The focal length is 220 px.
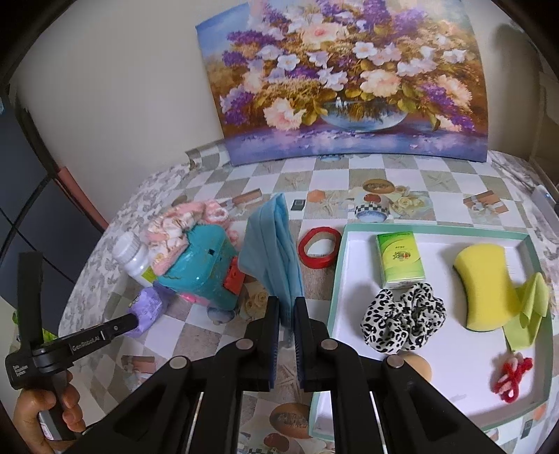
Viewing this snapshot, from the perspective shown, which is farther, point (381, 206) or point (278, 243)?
point (381, 206)

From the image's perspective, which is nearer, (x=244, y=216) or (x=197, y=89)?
(x=244, y=216)

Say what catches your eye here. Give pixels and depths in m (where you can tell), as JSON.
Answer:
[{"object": "green tissue pack", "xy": [400, 260], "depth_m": 0.204}, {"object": "leopard scrunchie", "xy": [404, 321], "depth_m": 0.165}, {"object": "blue face mask", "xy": [276, 244], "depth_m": 0.116}, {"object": "red tie", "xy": [512, 377]}, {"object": "white tray", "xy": [341, 265], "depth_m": 0.228}, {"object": "flower painting", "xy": [349, 80], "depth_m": 0.294}]

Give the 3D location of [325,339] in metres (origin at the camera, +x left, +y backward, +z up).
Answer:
(-0.017, -0.081, -0.038)

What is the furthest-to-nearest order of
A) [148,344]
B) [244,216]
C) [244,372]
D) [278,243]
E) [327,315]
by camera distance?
[244,216] → [148,344] → [327,315] → [278,243] → [244,372]

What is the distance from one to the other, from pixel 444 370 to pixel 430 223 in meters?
0.193

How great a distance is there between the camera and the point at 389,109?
30.4cm

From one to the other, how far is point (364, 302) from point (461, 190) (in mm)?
262

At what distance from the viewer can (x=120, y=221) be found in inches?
21.48

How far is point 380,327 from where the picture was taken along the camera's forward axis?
0.163 m

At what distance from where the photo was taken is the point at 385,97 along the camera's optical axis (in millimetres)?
291

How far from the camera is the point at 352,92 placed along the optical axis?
30.7 centimetres

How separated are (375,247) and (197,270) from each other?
0.674 ft

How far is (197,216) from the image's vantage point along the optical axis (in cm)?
23.2

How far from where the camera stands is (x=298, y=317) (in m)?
0.099

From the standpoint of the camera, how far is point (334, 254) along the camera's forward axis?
0.248 meters

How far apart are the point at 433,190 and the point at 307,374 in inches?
13.38

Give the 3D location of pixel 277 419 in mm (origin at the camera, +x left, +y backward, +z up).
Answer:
(6, -164, -175)
